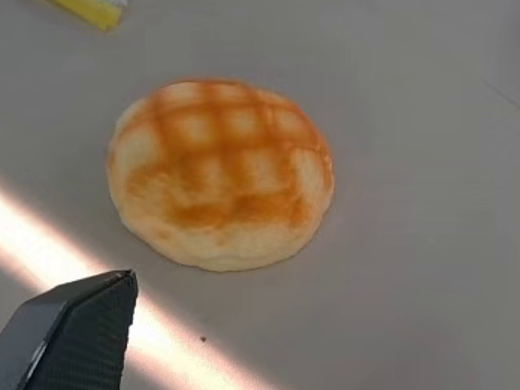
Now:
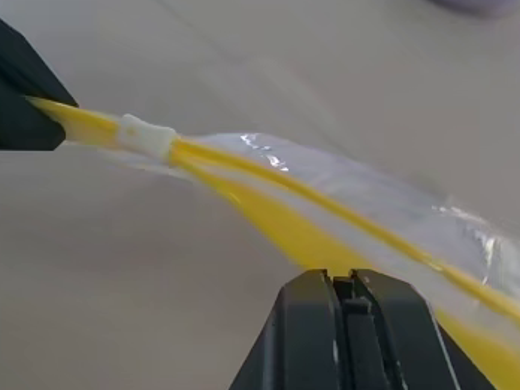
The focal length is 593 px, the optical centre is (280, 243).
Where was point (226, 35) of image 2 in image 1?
out of view
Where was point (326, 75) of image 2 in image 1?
out of view
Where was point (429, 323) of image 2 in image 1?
on the gripper
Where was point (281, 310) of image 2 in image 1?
on the gripper
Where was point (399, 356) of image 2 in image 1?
on the gripper
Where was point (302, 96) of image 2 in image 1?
out of view
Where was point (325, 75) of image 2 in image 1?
out of view
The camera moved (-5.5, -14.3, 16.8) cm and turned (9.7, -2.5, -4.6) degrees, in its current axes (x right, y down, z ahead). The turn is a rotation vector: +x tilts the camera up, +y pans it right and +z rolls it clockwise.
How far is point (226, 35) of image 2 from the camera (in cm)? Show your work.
Match in image 1: out of view, so can't triangulate
Estimated depth ≈ 35.6 cm
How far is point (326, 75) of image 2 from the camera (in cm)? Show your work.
Match in image 1: out of view, so can't triangulate
Estimated depth ≈ 35.5 cm
